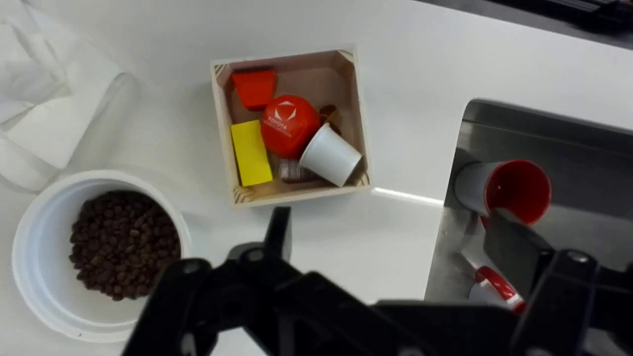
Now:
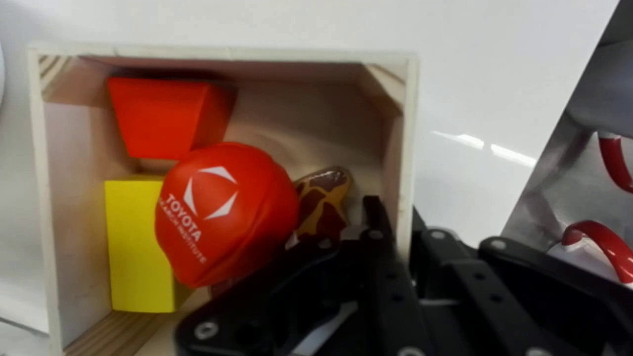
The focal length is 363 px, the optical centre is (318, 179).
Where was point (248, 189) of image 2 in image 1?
moved
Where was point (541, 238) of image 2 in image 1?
[468, 281]
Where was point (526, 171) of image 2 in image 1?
[431, 256]
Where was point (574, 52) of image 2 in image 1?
[438, 204]
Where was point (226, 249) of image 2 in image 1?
moved
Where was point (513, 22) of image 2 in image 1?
[410, 196]
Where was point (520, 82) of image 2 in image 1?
[419, 219]
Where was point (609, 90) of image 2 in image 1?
[474, 196]
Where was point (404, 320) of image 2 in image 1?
on the gripper
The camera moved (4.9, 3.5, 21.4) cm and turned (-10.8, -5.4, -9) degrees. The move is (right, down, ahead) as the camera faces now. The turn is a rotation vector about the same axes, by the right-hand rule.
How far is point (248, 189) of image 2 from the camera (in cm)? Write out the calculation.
Same point in image 1: it moved, so can't triangulate
Depth ≈ 14.1 cm
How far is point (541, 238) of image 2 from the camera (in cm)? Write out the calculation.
Same point in image 1: (468, 281)
Lens distortion: small
Corrected for the turn = (468, 281) rotated by (10.8, 5.4, 9) degrees = (490, 238)
Parallax in x = 490 − 541 = -51 px
Pixels from centre = 490 − 318 = 172 px
Depth = (focal length × move right − pixels from centre × move ahead) ÷ parallax = (363 × 4.9 − 172 × 21.4) ÷ (-51) = (1778.7 − 3680.8) ÷ (-51) = -1902.1 ÷ (-51) = 37.3 cm
